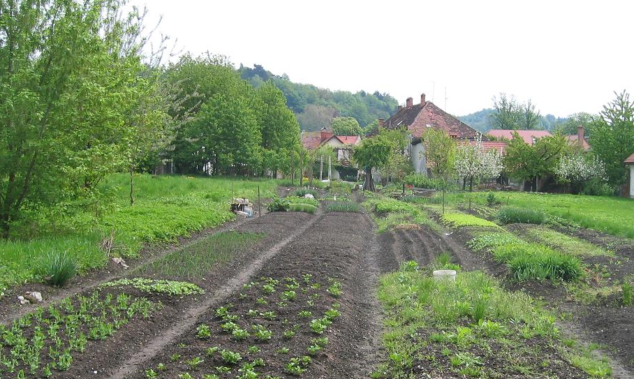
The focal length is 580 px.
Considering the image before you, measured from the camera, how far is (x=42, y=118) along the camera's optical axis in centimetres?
1375

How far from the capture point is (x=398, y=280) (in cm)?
1280

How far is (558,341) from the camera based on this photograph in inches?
333

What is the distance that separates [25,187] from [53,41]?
3.49 meters

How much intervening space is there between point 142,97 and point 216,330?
48.6 feet

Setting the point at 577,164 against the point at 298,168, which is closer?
the point at 577,164

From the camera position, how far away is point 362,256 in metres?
16.7

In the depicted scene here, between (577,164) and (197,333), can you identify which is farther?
(577,164)

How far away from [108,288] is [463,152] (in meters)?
32.6

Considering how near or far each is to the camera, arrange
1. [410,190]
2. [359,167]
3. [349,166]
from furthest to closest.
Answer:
[349,166], [359,167], [410,190]

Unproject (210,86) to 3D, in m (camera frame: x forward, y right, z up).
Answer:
(54.00, -9.71, 9.44)

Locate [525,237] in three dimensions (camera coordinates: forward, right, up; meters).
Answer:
(19.59, 7.10, -1.64)

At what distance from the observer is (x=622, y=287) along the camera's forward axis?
36.6ft

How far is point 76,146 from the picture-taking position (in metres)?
14.5

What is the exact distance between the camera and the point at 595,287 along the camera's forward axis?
1188cm

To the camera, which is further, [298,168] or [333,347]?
[298,168]

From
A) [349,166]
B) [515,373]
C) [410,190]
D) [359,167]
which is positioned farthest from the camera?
[349,166]

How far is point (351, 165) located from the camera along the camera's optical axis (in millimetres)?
68830

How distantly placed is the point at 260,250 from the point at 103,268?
4.81m

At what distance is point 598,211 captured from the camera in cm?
2909

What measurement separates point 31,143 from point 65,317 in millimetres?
6093

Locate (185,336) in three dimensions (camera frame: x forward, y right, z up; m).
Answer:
(8.58, -1.92, -2.14)

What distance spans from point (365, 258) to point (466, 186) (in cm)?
3576
